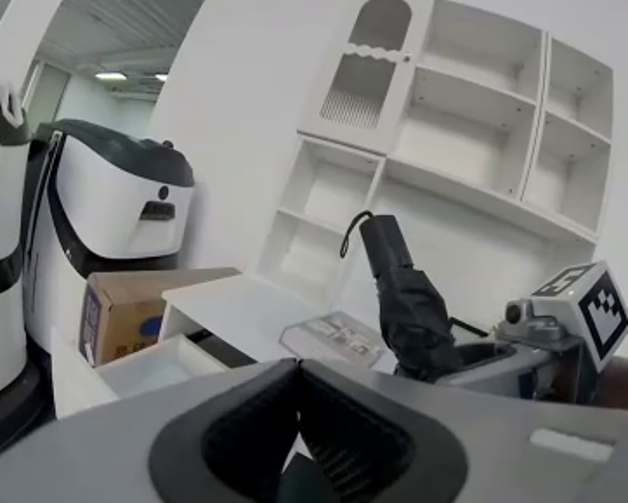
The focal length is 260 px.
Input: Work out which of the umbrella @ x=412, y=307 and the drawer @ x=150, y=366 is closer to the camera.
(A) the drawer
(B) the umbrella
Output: B
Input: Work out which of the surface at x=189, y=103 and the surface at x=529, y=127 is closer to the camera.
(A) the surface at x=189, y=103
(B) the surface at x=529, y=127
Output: B
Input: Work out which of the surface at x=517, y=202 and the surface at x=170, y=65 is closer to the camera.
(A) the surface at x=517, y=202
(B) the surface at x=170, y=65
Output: A
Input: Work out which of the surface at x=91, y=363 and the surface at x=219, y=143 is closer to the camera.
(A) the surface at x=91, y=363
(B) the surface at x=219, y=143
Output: A
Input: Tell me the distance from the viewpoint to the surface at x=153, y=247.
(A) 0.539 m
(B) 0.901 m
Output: B
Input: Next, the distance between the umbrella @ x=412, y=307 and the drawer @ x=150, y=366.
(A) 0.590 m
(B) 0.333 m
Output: A
